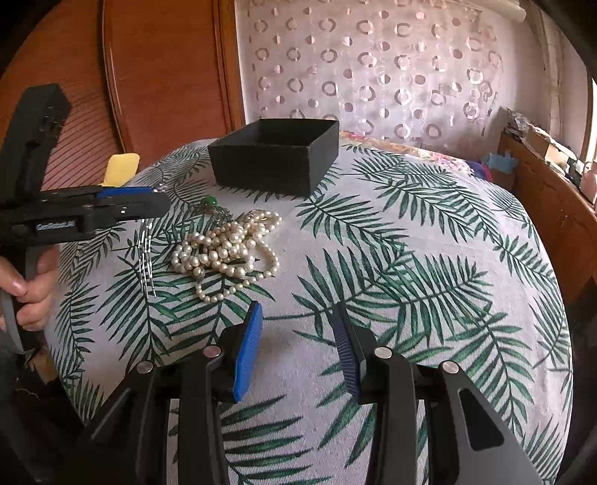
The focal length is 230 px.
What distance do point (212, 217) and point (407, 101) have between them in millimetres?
2007

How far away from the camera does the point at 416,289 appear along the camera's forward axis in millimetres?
148

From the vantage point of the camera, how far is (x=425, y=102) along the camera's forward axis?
1388mm

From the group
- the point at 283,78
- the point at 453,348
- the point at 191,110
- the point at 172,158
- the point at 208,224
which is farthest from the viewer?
the point at 283,78

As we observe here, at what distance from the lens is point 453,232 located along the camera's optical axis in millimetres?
188

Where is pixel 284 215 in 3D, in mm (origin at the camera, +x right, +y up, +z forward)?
(-12, 35, 219)

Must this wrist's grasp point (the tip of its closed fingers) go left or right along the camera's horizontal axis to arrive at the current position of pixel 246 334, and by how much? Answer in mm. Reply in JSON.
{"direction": "left", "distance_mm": 23}

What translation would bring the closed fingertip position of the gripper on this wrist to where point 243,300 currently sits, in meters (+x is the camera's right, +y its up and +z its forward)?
(-0.038, 0.003, 0.024)

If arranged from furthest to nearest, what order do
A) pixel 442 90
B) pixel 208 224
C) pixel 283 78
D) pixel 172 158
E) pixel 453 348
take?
pixel 283 78
pixel 442 90
pixel 172 158
pixel 208 224
pixel 453 348

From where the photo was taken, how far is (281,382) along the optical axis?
0.370ft

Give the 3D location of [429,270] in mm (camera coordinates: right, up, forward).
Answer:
(104, -15, 159)

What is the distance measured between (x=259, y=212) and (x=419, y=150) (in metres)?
1.301

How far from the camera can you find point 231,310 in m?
0.148

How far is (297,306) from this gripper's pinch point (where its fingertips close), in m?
0.019

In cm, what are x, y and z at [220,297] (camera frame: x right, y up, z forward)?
(-5.4, -3.3, 15.4)

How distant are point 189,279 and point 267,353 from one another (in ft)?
0.292

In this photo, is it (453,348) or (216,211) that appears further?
(216,211)

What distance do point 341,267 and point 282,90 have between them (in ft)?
7.333

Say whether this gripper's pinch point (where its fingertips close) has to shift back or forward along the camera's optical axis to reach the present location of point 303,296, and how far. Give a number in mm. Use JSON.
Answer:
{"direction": "forward", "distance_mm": 24}

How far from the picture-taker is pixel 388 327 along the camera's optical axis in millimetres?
131

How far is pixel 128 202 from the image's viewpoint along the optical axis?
120 mm

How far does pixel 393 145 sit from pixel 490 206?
1117 mm

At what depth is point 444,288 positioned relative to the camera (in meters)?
0.145

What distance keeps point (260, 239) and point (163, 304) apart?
94 millimetres

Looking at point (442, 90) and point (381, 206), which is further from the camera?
point (442, 90)

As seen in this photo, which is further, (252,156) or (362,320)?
(252,156)

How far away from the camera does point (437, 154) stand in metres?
1.078
